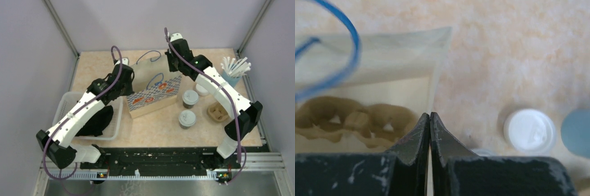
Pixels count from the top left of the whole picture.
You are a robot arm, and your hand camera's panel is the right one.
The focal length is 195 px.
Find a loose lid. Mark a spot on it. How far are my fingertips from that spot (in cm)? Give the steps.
Where the fingertips would meet: pixel (430, 116), depth ~ 14.9 cm
Loose lid: pixel (530, 131), depth ~ 39.2 cm
Ahead = object depth - fingertip depth = 39.2 - 14.9 = 24.3 cm
Right of the fingertips ~ 19.6 cm
Down from the fingertips ~ 6.4 cm
Total distance = sqrt(ahead**2 + right**2 + down**2) = sqrt(24.3**2 + 19.6**2 + 6.4**2) = 31.9 cm
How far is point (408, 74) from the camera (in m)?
0.423
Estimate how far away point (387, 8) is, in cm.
43.6
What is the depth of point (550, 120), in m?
0.389
